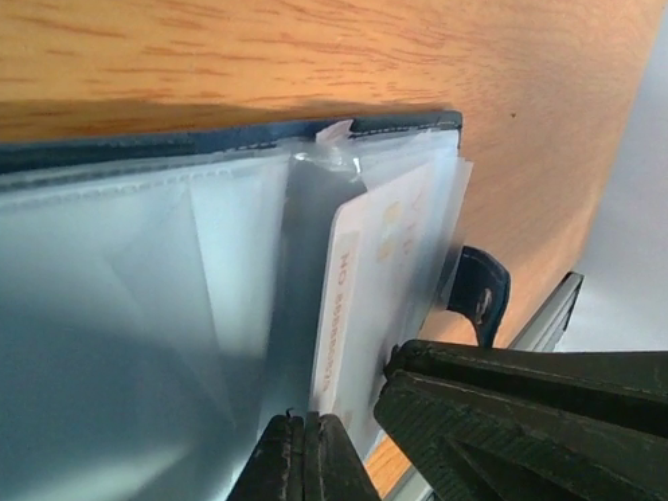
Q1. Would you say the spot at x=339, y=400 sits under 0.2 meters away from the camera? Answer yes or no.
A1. yes

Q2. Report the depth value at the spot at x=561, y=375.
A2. about 12.8 centimeters

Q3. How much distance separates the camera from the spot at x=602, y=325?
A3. about 63.0 centimeters

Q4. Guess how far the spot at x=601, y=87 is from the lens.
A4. about 33.7 centimeters

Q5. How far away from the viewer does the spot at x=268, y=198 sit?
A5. about 8.1 centimeters

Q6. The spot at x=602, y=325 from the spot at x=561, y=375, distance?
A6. about 56.9 centimeters

